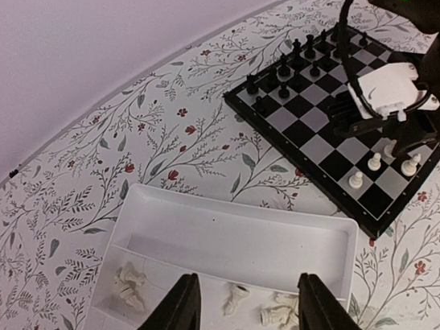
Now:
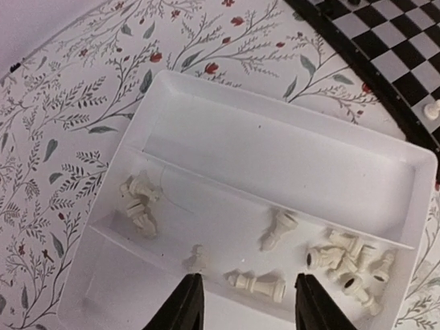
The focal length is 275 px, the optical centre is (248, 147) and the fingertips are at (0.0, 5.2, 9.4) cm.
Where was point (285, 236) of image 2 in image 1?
[242, 302]
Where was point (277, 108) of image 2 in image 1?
[226, 205]
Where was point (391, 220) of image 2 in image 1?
[328, 279]
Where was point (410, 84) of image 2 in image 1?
[336, 161]
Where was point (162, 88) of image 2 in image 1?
[136, 197]
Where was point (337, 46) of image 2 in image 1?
[271, 140]
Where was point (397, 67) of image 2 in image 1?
[323, 148]
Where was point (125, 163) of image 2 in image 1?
[115, 258]
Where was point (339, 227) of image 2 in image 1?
[282, 292]
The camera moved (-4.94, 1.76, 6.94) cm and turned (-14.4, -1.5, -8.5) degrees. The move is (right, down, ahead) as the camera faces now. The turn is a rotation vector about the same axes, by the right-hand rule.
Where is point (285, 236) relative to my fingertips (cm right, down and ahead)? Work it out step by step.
Match in image 1: (242, 302)
Lens distortion: too large to triangulate
Depth by eye ≈ 22.0 cm
Right of the camera ≈ 3.1 cm
Down from the camera ≈ 7.4 cm
From the fingertips = (right, down, depth) - fingertips = (3.1, 7.4, 22.0) - (0.0, 5.2, 9.4) = (3.1, 2.2, 12.6) cm
Between the fingers? no
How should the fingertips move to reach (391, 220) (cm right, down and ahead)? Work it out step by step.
Match in image 1: (328, 279)
Lens distortion: too large to triangulate
Depth by eye ≈ 21.4 cm
Right of the camera ≈ 12.5 cm
Down from the camera ≈ 6.4 cm
From the fingertips = (right, down, depth) - fingertips = (12.5, 6.4, 21.4) - (0.0, 5.2, 9.4) = (12.5, 1.2, 12.0) cm
Between the fingers? no
